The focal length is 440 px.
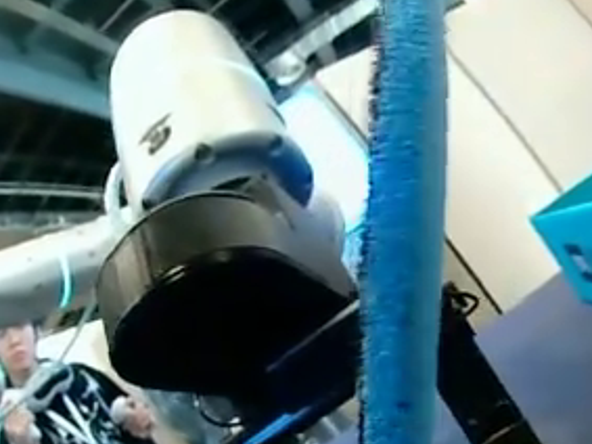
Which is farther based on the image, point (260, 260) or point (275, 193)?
point (275, 193)

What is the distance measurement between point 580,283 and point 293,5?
568.7 centimetres

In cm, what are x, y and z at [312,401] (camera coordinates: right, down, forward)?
(0.5, 6.8, 16.0)

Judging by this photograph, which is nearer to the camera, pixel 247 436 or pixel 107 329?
pixel 107 329

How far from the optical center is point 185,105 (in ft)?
0.71

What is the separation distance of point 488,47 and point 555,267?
119.5cm

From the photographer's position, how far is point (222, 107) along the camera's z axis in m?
0.21

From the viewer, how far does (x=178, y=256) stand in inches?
4.46

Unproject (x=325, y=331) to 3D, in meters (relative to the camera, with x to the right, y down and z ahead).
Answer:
(0.010, 0.039, 0.153)

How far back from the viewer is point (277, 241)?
0.13 m

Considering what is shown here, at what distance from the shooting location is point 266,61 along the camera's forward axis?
5.95m

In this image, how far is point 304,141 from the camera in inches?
73.51

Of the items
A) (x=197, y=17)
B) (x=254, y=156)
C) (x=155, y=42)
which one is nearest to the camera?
(x=254, y=156)

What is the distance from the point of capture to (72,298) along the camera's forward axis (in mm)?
557

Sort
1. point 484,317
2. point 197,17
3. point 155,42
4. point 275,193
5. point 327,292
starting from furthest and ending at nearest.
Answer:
point 484,317
point 197,17
point 155,42
point 275,193
point 327,292

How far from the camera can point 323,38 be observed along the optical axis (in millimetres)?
5654

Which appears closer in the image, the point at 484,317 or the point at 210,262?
the point at 210,262

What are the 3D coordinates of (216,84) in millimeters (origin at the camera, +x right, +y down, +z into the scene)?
(-45, -74, 228)

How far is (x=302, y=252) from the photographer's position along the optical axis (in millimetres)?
144

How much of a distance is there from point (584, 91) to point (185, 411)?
2817 millimetres

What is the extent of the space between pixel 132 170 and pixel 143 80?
0.228 ft

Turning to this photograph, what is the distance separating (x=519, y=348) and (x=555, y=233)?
0.597 feet

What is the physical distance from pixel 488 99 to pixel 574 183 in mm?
602
